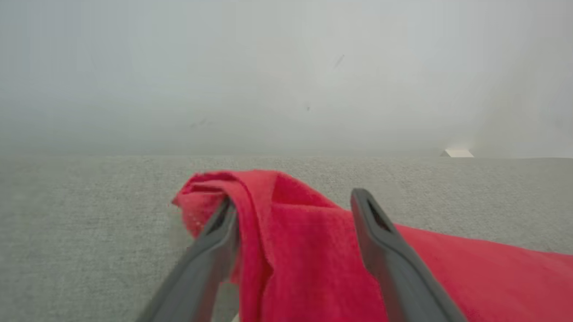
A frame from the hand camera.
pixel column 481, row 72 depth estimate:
48.0cm
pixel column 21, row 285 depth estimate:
11.6cm
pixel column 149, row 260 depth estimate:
13.6cm
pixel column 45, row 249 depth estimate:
13.0cm
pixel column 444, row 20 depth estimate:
38.6cm
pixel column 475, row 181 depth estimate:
26.1cm
